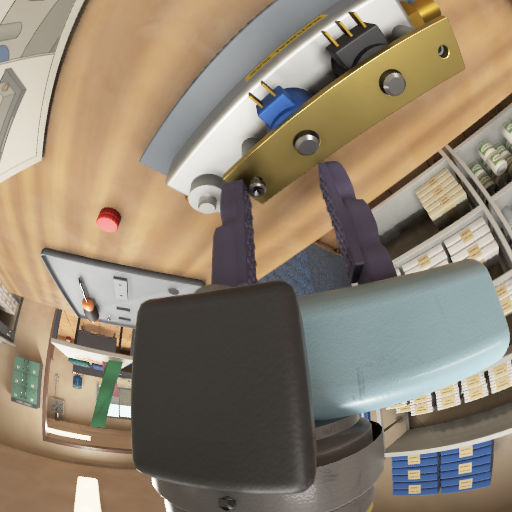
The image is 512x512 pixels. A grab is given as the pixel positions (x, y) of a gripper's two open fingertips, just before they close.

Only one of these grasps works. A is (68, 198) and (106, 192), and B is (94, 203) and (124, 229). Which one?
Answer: B

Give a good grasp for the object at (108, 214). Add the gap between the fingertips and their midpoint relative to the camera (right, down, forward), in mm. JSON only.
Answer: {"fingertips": [[90, 209], [128, 224]], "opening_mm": 48, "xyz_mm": [-162, -43, 227]}

